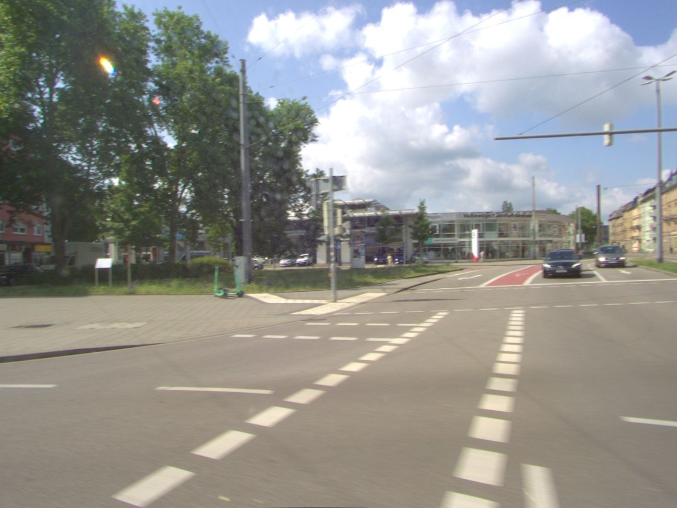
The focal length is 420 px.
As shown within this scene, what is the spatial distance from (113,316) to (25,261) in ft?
147

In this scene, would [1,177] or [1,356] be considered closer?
[1,356]

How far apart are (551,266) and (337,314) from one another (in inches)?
612

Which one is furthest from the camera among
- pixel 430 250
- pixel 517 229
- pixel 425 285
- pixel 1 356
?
pixel 430 250

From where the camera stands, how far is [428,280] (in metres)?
26.0

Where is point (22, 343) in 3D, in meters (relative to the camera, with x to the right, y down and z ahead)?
(-6.23, 1.68, 7.78)

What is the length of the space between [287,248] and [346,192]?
2823 cm

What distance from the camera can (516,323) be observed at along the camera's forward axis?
9706 mm

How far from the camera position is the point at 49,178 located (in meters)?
23.6

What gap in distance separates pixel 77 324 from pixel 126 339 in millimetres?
3171

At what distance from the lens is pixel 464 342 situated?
7.60 m

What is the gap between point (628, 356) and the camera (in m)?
6.36

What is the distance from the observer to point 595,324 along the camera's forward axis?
9227 millimetres

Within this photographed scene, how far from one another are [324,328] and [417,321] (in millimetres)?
2435

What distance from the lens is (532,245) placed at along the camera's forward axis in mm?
66628

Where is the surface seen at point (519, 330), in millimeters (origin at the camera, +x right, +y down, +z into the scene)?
(3702, 1512, 8753)

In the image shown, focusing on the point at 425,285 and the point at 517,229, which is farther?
the point at 517,229

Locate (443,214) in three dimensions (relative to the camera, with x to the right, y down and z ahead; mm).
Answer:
(15846, -5768, 64156)

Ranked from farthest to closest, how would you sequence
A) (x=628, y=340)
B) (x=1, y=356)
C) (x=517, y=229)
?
(x=517, y=229) → (x=628, y=340) → (x=1, y=356)

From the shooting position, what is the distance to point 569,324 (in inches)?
372

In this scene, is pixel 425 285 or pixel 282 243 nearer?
pixel 425 285

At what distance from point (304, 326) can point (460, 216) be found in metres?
57.9

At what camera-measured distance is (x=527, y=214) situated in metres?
67.2
